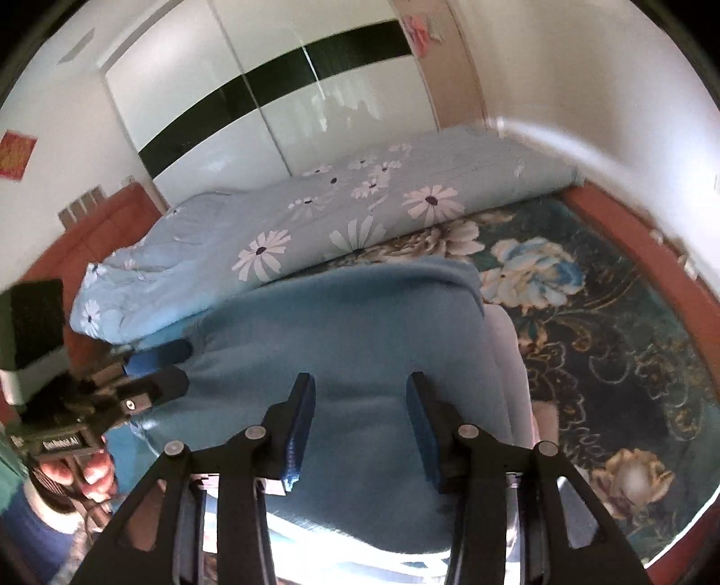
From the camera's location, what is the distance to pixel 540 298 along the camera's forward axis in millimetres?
368

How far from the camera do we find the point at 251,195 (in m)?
1.44

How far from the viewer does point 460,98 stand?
94.16 inches

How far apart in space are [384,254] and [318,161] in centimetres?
135.8

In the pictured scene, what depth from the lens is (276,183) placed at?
1.48m

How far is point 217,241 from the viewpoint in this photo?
1.01 meters

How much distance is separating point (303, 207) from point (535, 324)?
2.654ft

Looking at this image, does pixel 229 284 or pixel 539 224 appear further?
pixel 229 284

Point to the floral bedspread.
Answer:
(607, 338)

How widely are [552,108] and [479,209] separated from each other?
209.2 centimetres

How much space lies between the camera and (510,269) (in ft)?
1.44

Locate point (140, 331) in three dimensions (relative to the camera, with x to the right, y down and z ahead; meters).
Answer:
(-0.823, 0.080, 0.804)

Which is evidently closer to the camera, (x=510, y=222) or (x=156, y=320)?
(x=510, y=222)

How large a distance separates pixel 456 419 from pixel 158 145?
2321mm

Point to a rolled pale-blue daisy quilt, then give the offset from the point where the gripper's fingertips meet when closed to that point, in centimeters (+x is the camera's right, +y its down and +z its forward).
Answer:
(314, 224), offset (-12.4, -27.2, 60.5)

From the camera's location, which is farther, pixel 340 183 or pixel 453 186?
pixel 340 183

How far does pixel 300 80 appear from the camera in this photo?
48.62 inches

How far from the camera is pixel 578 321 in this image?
1.001ft

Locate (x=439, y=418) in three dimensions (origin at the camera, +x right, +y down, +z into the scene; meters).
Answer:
(0.028, 0.037, 0.087)
